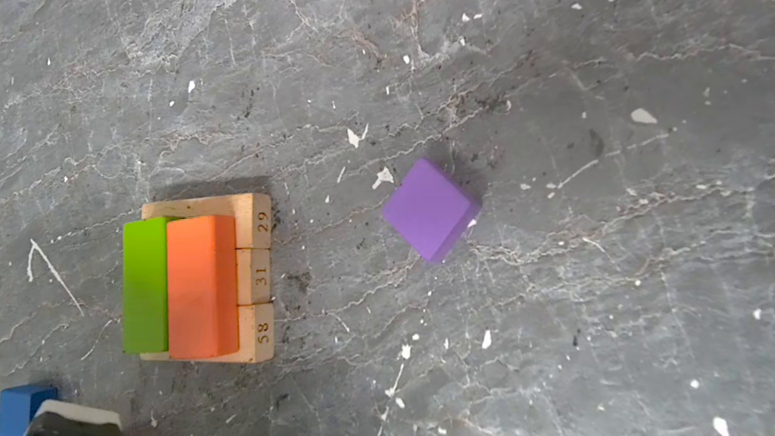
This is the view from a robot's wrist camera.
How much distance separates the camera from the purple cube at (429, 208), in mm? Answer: 212 millimeters
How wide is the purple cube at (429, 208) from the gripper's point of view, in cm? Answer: 3.2 centimeters
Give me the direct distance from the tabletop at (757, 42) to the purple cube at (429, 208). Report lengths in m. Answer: 0.132 meters
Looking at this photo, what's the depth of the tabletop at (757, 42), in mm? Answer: 186 millimeters
